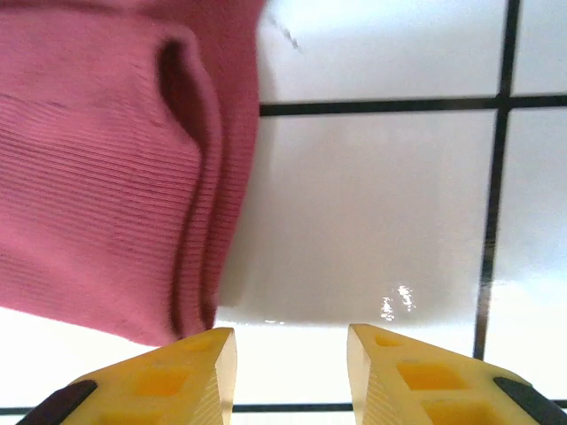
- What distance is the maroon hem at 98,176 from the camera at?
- Roughly 9.8cm
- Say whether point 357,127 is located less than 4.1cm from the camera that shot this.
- Nope
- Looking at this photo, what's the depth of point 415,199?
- Roughly 10.5cm
